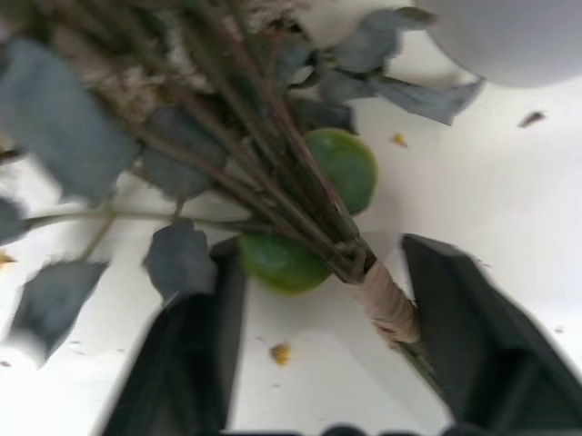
[request] Out of the spot at pixel (x=445, y=169) and the wrapped stem seen at (x=387, y=304), which is closer in?
[reply] The wrapped stem seen at (x=387, y=304).
[request] I need the actual distance from the spot at pixel (x=316, y=199) to the spot at pixel (x=165, y=252), not the on-screen one. Measure in m.
[reply] 0.040 meters.
[request] I want to know how far the spot at pixel (x=165, y=252) is from the camera. Measure in m.
[reply] 0.075 meters.
[request] What is the depth value of the spot at pixel (x=316, y=199) (m)?
[reply] 0.094 meters.
[request] how far between the wrapped stem seen at (x=387, y=304) and the spot at pixel (x=257, y=34)
Measure in m.
[reply] 0.079 meters.
